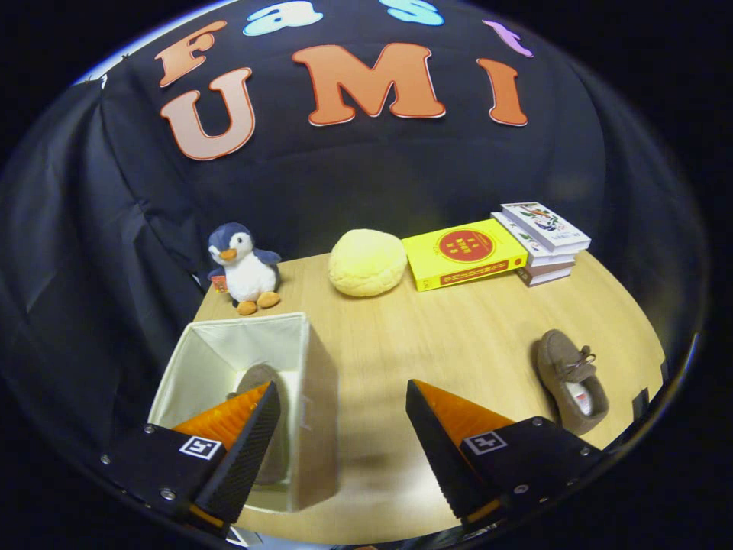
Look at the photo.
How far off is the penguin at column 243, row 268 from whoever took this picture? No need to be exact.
51cm
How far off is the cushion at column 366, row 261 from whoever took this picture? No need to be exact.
48cm
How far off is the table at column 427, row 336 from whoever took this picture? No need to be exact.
44cm
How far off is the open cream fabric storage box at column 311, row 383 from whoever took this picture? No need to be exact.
25cm
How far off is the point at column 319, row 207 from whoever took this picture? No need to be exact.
70cm
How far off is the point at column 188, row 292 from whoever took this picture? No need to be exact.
84cm
